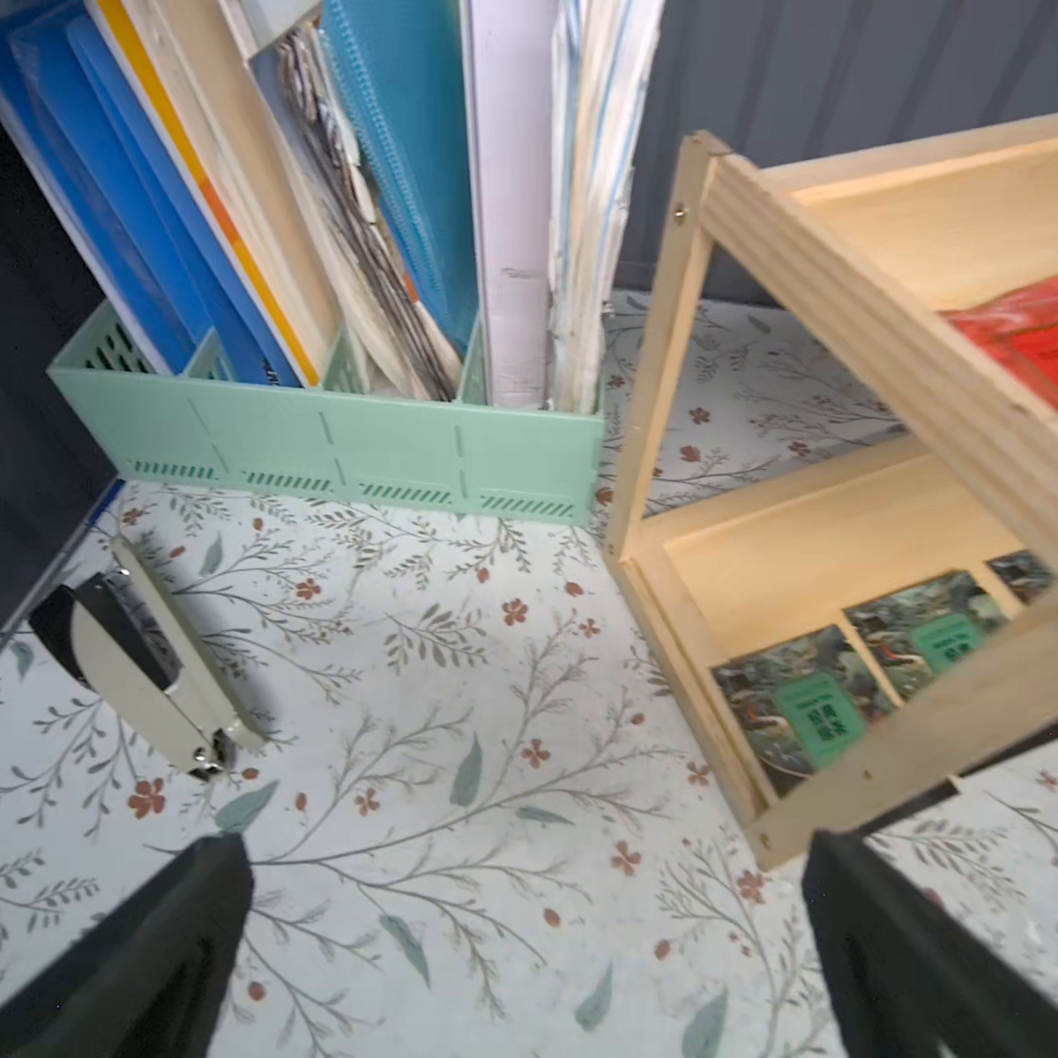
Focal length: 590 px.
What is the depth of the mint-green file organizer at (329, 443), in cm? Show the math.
Physical size ≈ 32.9 cm
Opposite edges: (55, 384), (601, 442)
Size in the image = √((601 − 55)² + (442 − 384)²) = 549 px
Depth = focal length × physical size ÷ size in the image = 590 × 32.9 ÷ 549 = 35.4 cm
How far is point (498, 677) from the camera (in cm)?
33.4
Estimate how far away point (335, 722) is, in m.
0.319
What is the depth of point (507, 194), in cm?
31.8
